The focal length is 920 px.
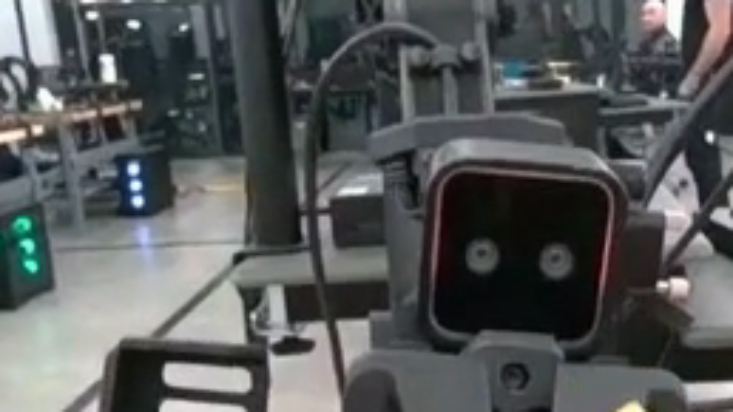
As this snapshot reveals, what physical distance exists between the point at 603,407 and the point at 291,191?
2.581ft

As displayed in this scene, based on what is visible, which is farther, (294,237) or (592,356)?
(294,237)

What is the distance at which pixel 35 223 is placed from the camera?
16.230 feet

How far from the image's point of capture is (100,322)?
4241 millimetres

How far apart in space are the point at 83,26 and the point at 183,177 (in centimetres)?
117.4

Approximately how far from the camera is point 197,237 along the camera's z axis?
18.563 ft

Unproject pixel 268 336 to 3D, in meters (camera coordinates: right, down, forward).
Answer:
(-0.102, 0.141, 0.996)

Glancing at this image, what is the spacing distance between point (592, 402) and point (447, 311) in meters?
0.052

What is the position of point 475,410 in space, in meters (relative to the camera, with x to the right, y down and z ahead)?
(0.022, 0.041, 0.181)

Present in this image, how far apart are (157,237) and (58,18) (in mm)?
1434

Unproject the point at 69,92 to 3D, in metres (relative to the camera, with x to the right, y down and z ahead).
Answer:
(-1.745, -0.658, 5.870)

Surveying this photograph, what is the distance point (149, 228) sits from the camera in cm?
593.0

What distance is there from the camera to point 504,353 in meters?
0.204

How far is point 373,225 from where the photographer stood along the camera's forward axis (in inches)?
36.21

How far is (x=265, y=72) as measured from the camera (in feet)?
3.077

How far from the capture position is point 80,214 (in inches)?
232.03

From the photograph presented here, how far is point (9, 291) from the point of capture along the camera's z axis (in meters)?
4.689

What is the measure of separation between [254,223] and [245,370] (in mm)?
725

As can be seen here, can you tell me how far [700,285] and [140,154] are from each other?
17.937 ft
